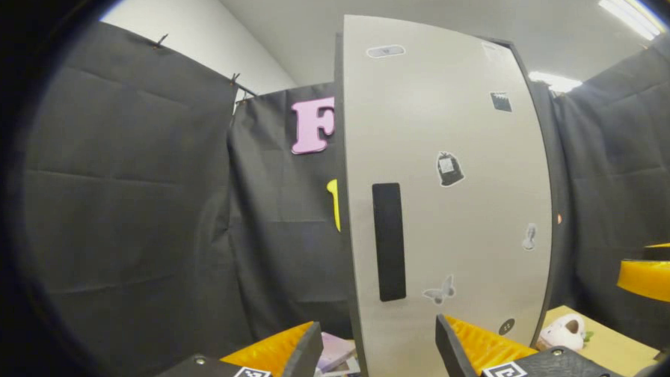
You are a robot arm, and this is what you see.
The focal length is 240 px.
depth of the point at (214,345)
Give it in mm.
731
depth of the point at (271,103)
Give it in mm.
1364
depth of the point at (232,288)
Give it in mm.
954
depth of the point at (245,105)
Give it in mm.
1346
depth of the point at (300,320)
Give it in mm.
954
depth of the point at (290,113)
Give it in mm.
1306
